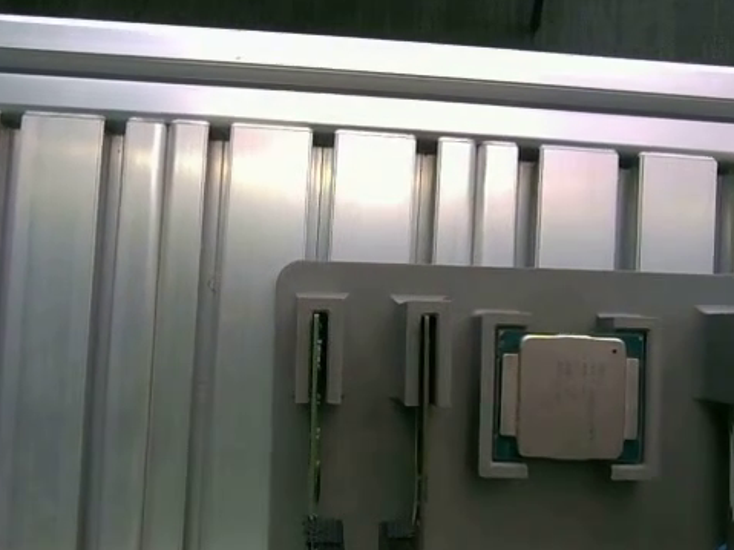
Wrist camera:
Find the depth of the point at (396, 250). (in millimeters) about 232 mm
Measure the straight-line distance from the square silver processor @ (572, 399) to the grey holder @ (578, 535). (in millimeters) about 54 mm
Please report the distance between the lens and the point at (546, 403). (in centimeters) about 21.0 cm
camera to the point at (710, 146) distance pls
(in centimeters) about 24.8 cm
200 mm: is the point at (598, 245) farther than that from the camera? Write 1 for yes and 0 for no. 1
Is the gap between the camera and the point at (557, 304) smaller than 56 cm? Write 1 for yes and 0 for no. 1
